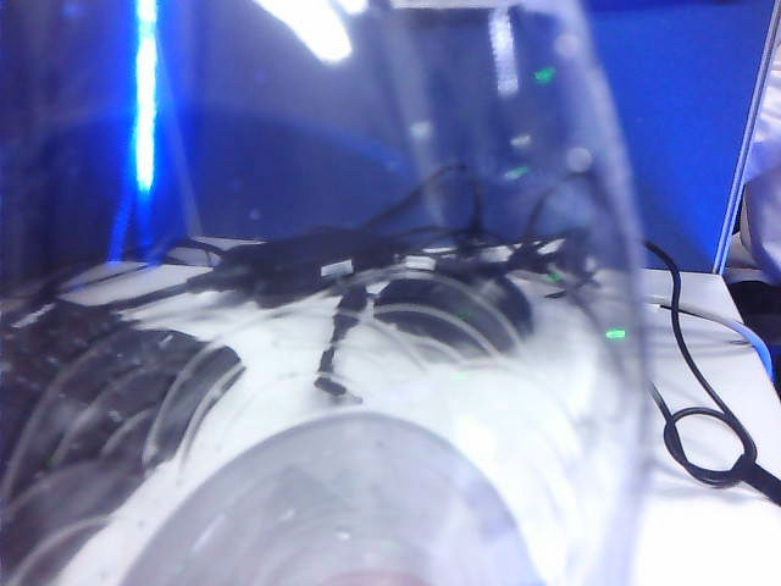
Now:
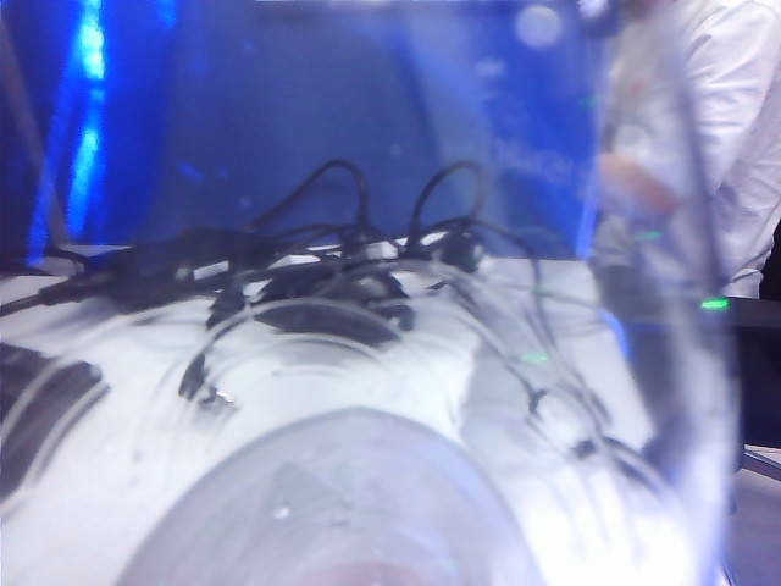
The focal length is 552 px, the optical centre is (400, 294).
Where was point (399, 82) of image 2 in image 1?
[527, 87]
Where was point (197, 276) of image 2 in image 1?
[323, 273]
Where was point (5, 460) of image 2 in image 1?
[163, 430]
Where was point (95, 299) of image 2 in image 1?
[236, 290]
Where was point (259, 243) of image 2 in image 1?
[380, 244]
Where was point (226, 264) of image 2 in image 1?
[350, 262]
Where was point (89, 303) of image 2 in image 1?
[231, 293]
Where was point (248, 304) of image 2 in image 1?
[370, 303]
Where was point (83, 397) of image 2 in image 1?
[224, 377]
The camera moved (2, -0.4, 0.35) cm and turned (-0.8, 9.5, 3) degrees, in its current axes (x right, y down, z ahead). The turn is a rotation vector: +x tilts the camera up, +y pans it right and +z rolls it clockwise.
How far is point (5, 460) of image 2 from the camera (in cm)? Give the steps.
Same point in image 1: (163, 430)
Lens distortion: small
With the camera's turn undone = (163, 430) rotated by (0.8, -9.5, -3) degrees = (55, 450)
Shift in x = 55 - 5 = 50 px
Pixels from centre = 55 - 400 = -345 px
Depth = (focal length · move right - pixels from centre · move ahead) / shift = (552 · 2 - (-345) · 0.35) / 50 = (1104 - (-120.75)) / 50 = 1224.75 / 50 = 24.5 cm
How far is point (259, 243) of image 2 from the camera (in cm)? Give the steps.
Same point in image 1: (380, 244)
Lens distortion: small
With the camera's turn undone = (380, 244) rotated by (0.8, -9.5, -3) degrees = (284, 239)
Shift in x = 284 - 259 = 25 px
Pixels from centre = 284 - 400 = -116 px
Depth = (focal length · move right - pixels from centre · move ahead) / shift = (552 · 2 - (-116) · 0.35) / 25 = (1104 - (-40.6)) / 25 = 1144.6 / 25 = 45.8 cm
